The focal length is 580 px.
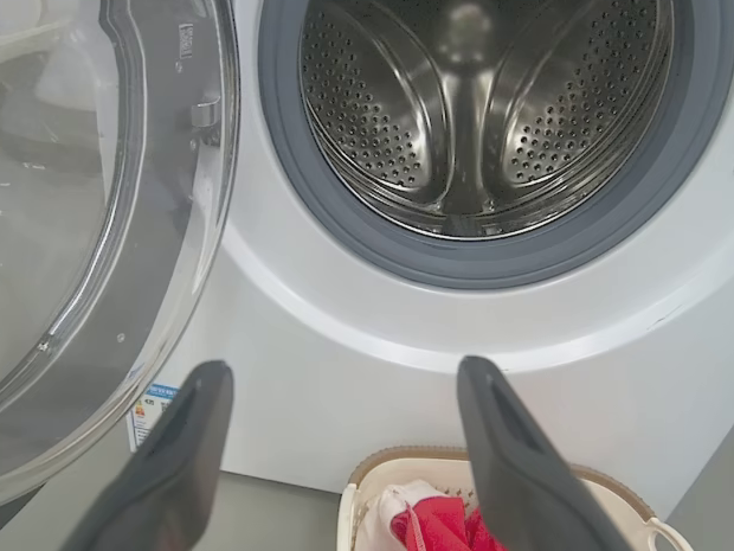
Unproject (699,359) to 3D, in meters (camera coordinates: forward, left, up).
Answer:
(0.466, -0.262, -0.067)

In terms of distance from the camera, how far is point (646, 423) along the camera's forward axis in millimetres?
505

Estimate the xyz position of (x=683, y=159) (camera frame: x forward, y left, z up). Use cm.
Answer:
(40.5, -21.7, 8.0)

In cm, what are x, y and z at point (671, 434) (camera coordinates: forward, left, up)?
(50.9, -26.4, -13.8)

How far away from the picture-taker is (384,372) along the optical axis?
1.660ft

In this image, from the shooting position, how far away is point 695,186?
41.6 cm

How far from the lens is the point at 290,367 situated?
514 millimetres

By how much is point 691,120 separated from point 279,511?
502mm

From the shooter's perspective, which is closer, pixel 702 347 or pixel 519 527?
pixel 519 527

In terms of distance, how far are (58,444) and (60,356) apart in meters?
0.10

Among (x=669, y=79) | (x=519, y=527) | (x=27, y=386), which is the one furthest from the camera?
(x=669, y=79)

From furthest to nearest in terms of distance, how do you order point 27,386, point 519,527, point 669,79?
point 669,79 > point 27,386 > point 519,527

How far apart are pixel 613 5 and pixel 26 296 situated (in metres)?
0.60

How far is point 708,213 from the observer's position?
42.3cm

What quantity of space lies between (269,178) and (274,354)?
0.16 m

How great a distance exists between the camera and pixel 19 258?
271 mm

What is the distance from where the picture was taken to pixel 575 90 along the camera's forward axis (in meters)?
0.65

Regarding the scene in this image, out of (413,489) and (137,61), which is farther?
(413,489)

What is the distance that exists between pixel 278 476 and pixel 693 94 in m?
0.49

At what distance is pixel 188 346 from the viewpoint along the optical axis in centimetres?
51.1

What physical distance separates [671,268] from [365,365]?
25.3 centimetres

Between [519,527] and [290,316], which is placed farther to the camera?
[290,316]

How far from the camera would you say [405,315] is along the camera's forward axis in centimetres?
49.4
